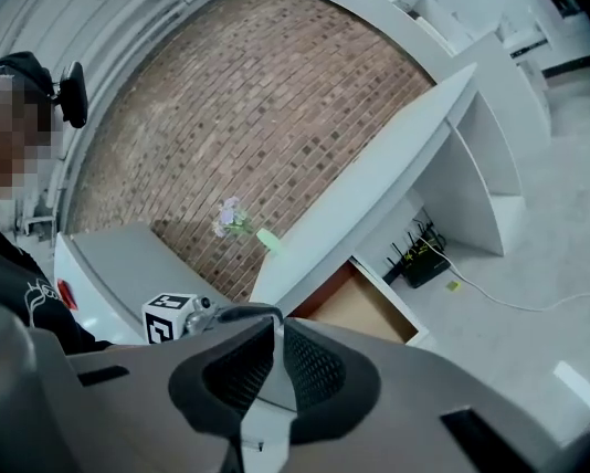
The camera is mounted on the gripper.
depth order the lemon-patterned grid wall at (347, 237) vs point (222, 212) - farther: Lemon-patterned grid wall not visible.
measured depth of point (227, 291) (cm): 109.1
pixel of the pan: Not in frame.
depth reading for the drawer at (364, 307) (cm): 49.7
measured depth of point (195, 166) (cm): 89.4
